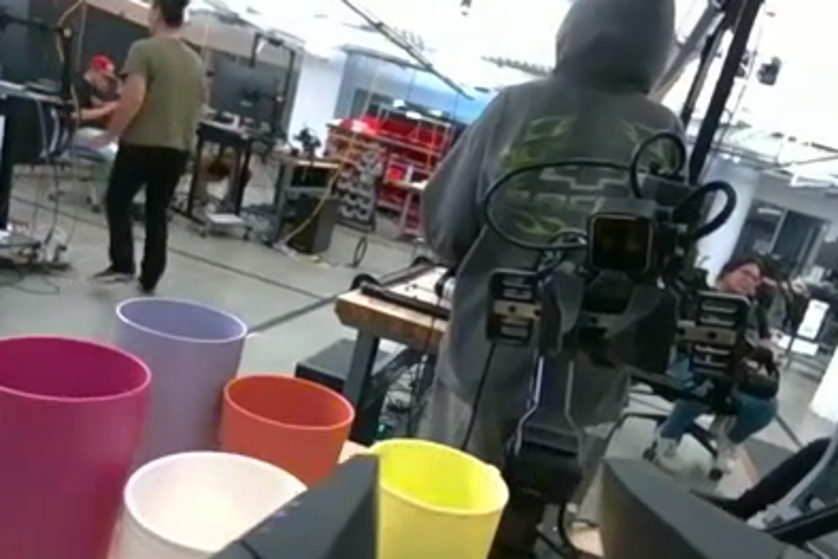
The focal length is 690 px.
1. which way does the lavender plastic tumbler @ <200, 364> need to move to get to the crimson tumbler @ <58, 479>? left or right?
left
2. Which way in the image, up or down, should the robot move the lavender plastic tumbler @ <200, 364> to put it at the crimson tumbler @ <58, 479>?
down
